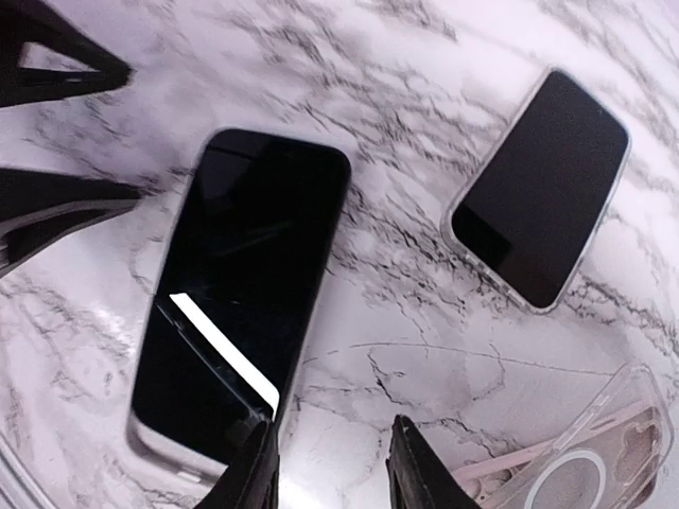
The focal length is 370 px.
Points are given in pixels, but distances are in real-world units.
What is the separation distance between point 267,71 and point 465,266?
0.496 feet

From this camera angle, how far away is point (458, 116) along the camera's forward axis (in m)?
0.186

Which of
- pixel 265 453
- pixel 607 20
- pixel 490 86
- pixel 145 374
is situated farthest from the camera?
pixel 607 20

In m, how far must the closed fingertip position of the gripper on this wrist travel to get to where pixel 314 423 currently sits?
0.068

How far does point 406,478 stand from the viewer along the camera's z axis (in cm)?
7.5

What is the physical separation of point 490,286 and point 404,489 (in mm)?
116

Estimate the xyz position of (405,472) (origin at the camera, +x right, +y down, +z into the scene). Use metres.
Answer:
(0.018, 0.054, 0.077)

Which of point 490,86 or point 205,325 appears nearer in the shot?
point 205,325

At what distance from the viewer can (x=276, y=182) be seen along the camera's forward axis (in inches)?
6.21

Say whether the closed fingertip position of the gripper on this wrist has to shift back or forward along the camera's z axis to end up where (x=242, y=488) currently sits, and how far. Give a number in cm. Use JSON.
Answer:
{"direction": "back", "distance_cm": 3.2}

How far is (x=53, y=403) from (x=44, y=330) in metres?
0.042

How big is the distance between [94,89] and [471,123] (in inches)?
7.88

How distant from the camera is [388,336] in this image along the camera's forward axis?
0.163m

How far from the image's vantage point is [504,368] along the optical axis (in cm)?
16.1

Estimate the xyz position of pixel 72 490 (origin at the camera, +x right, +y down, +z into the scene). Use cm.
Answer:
(-14.9, 13.7, 14.2)

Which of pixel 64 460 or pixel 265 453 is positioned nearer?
pixel 265 453

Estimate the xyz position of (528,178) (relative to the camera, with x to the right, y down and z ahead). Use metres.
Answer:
(0.103, -0.038, 0.169)

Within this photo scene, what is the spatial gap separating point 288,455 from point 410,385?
6.6 centimetres

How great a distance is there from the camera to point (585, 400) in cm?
15.6

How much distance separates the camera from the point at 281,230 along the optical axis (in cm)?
15.4

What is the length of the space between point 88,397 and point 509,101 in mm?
291

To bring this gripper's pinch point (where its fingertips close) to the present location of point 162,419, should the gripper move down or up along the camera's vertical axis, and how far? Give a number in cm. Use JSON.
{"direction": "down", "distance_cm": 2.4}

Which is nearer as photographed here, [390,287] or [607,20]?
[390,287]

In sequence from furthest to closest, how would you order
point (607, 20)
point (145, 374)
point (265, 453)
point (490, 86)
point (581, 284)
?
point (607, 20), point (490, 86), point (581, 284), point (145, 374), point (265, 453)

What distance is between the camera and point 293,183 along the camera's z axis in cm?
15.7

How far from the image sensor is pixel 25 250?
0.112 metres

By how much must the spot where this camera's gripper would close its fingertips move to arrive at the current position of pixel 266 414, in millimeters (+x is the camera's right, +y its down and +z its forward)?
(-28, 16, 48)
